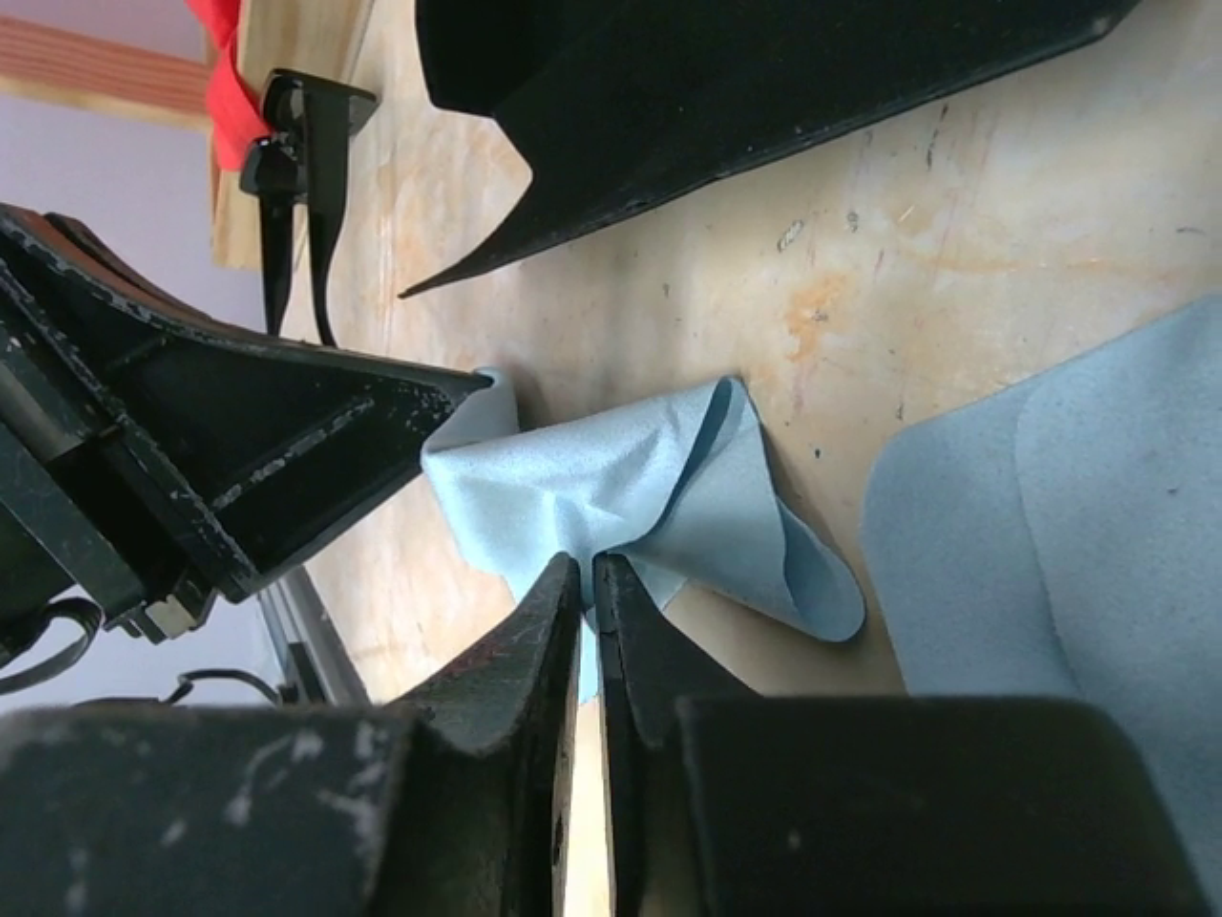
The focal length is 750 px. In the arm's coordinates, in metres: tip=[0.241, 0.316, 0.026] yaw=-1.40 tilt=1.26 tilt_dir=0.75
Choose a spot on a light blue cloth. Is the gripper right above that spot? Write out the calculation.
Light blue cloth: at (659, 482)
Going straight down, the gripper lands at: (659, 563)
Gap right in the picture: about 0.016 m
Gap up in the picture: about 0.017 m
Picture right, in the arm's axes = (cos(yaw), sin(yaw)) = (cos(-1.40), sin(-1.40)) = (0.170, -0.985)
Picture up, in the arm's axes = (-sin(yaw), cos(yaw)) = (0.985, 0.170)
Move = gap right * picture right + gap up * picture up = 0.016 * (0.170, -0.985) + 0.017 * (0.985, 0.170) = (0.019, -0.013) m
New position = tip + move = (0.241, 0.316) + (0.019, -0.013) = (0.260, 0.303) m
Length of the move = sqrt(0.019^2 + (-0.013)^2) = 0.023 m
Lined up (within 0.02 m)? 0.023 >= 0.02, so no
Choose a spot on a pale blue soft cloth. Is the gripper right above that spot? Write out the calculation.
Pale blue soft cloth: at (1041, 524)
Going straight down, the gripper lands at: (659, 563)
Gap right in the picture: about 0.080 m
Gap up in the picture: about 0.011 m
Picture right, in the arm's axes = (cos(yaw), sin(yaw)) = (cos(-1.40), sin(-1.40)) = (0.170, -0.985)
Picture up, in the arm's axes = (-sin(yaw), cos(yaw)) = (0.985, 0.170)
Move = gap right * picture right + gap up * picture up = 0.080 * (0.170, -0.985) + 0.011 * (0.985, 0.170) = (0.024, -0.077) m
New position = tip + move = (0.241, 0.316) + (0.024, -0.077) = (0.265, 0.239) m
Length of the move = sqrt(0.024^2 + (-0.077)^2) = 0.081 m
Lined up (within 0.02 m)? 0.081 >= 0.02, so no
